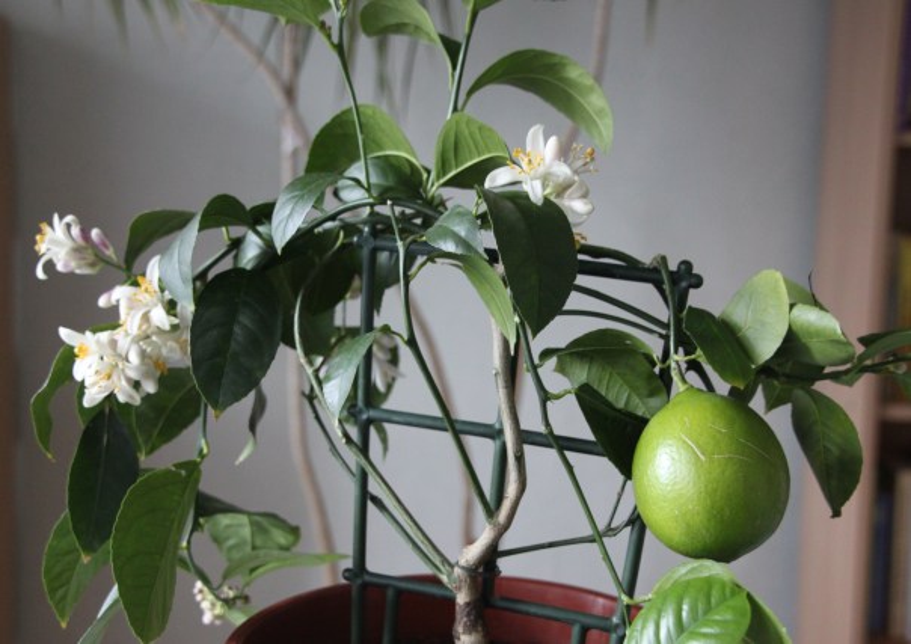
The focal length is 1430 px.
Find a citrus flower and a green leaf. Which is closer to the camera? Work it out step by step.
Citrus flower: at (549, 174), depth ≈ 62.1 cm
Green leaf: at (555, 89), depth ≈ 69.6 cm
Depths: 62.1 < 69.6
Answer: citrus flower
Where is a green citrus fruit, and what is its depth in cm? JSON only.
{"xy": [709, 477], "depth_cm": 55.7}
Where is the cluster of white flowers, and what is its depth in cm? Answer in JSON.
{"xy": [131, 341], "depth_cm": 65.6}
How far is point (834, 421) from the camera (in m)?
0.646
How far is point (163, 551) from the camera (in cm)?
63.8
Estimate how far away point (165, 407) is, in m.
0.739
